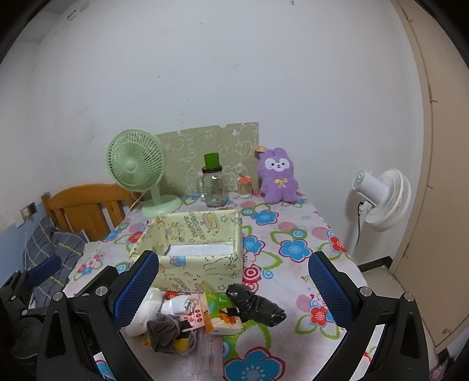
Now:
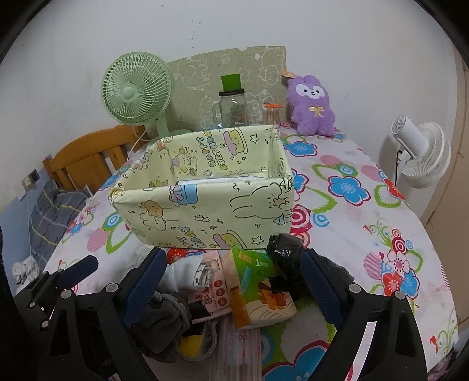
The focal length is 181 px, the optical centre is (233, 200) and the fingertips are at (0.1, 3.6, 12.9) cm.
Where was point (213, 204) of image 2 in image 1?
[194, 267]
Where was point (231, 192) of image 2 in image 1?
[204, 261]
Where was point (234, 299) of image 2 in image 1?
[205, 317]
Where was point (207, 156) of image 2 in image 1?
[191, 229]
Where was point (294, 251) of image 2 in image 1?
[239, 292]
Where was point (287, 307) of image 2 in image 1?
[236, 324]
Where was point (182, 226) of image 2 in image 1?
[176, 278]
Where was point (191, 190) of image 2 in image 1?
[182, 259]
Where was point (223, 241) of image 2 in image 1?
[201, 287]
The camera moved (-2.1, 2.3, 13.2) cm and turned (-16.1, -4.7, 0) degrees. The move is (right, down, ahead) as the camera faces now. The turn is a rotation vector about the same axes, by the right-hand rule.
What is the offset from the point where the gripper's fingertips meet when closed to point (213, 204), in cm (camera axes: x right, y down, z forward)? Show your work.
Match in image 1: (194, 267)
Lens distortion: small
With the camera's turn undone = (194, 267) rotated by (16.1, 4.7, 0) degrees = (211, 213)
Shift in y = 213 - 204 = 9 px, too small to triangulate
Depth ≈ 16.1 cm
Right of the camera = (x - centre x) × depth / focal length = (213 - 233) × 16.1 / 181 = -1.8 cm
Down from the camera = (y - centre y) × depth / focal length = (204 - 200) × 16.1 / 181 = 0.4 cm
From the fingertips = (right, down, depth) - fingertips = (-1.8, 0.4, 16.1) - (0.1, 3.6, 12.9) = (-1.9, -3.2, 3.2) cm
Between the fingers? no
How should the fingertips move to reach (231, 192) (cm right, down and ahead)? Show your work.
Match in image 1: (204, 261)
Lens distortion: too large to triangulate
Depth ≈ 15.1 cm
Right of the camera = (x - centre x) × depth / focal length = (231 - 233) × 15.1 / 181 = -0.2 cm
Down from the camera = (y - centre y) × depth / focal length = (192 - 200) × 15.1 / 181 = -0.7 cm
From the fingertips = (right, down, depth) - fingertips = (-0.2, -0.7, 15.1) - (0.1, 3.6, 12.9) = (-0.3, -4.3, 2.2) cm
Between the fingers? no
